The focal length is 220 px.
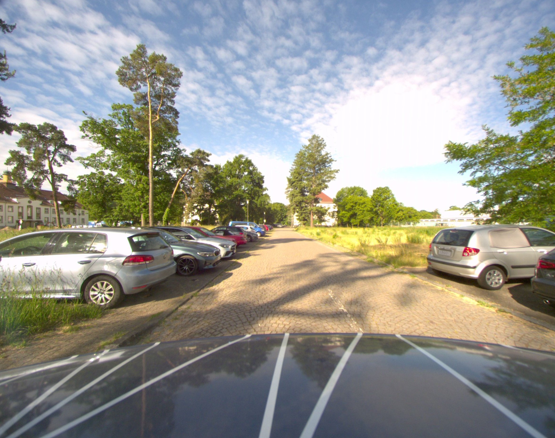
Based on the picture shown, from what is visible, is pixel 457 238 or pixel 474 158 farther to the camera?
pixel 474 158

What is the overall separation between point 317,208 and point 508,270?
5814cm

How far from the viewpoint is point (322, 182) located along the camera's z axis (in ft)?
210

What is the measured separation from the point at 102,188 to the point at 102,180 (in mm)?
2627

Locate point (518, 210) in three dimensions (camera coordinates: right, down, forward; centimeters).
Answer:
(925, -33, 782)

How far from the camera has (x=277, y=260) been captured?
9.87 meters

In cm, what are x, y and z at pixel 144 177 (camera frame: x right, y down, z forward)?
(-2628, -814, 4447)

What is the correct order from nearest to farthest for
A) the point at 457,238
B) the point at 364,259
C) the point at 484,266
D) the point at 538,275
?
the point at 538,275 → the point at 484,266 → the point at 457,238 → the point at 364,259

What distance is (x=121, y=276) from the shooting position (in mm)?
3963

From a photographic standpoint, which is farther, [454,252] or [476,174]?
[476,174]

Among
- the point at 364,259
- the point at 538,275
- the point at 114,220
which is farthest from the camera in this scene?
the point at 114,220

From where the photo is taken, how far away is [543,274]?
3349 millimetres

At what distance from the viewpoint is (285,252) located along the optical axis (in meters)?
12.3

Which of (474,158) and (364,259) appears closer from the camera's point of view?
(474,158)

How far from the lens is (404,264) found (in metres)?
7.81

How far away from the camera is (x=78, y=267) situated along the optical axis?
394 centimetres

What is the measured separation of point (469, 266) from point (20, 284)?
859cm

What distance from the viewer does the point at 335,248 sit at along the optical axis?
14364 millimetres

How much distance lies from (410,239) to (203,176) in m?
45.0

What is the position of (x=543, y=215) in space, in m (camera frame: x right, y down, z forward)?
(8.64, -0.11, 6.57)

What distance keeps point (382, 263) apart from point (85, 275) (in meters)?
9.03

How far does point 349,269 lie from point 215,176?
206 ft

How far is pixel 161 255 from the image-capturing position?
4.84 metres
